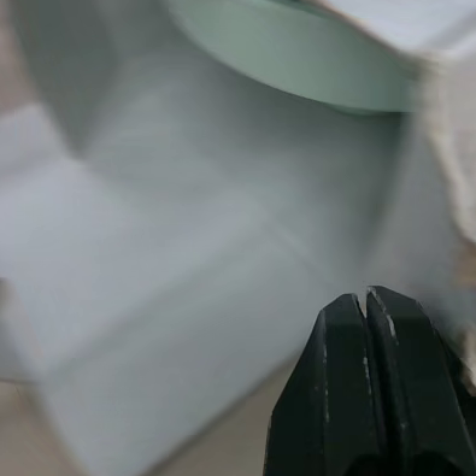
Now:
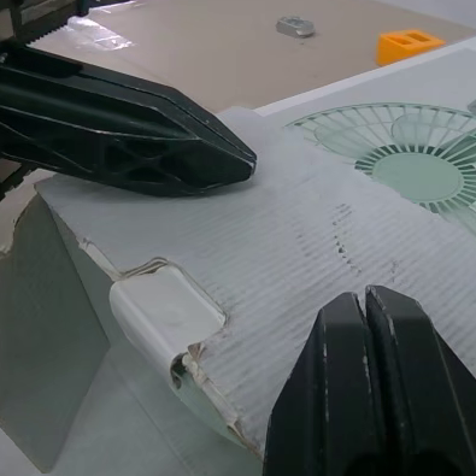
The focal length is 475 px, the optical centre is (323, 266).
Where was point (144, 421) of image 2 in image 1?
[187, 112]
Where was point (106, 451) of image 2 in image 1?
[154, 134]
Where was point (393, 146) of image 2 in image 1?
out of view
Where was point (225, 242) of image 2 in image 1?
out of view
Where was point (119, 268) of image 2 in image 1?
out of view
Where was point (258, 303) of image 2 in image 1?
out of view
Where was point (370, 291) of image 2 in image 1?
on the gripper
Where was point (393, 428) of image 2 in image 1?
on the gripper
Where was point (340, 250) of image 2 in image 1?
out of view
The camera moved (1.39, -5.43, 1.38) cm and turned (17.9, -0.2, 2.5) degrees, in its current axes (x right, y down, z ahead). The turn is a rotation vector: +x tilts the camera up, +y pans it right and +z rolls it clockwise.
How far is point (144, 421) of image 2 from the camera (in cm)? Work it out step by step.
Same point in image 1: (187, 112)
Lens distortion: small
Corrected for the turn = (187, 112) rotated by (-17.9, 0.2, -2.5) degrees = (192, 271)
Disparity in y = 271 - 421 = -150 px
Pixels from centre = 271 - 266 = 5 px
Depth = (focal length · move down - pixels from centre · move ahead) / disparity = (475 · (-5.43) - 5 · 1.38) / (-150) = (-2579.25 - 6.9) / (-150) = -2586.15 / (-150) = 17.2 cm
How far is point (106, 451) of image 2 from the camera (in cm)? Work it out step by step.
Same point in image 1: (154, 134)
Lens distortion: small
Corrected for the turn = (154, 134) rotated by (-17.9, 0.2, -2.5) degrees = (159, 293)
Disparity in y = 293 - 451 = -158 px
Pixels from centre = 293 - 266 = 27 px
Depth = (focal length · move down - pixels from centre · move ahead) / disparity = (475 · (-5.43) - 27 · 1.38) / (-158) = (-2579.25 - 37.26) / (-158) = -2616.51 / (-158) = 16.6 cm
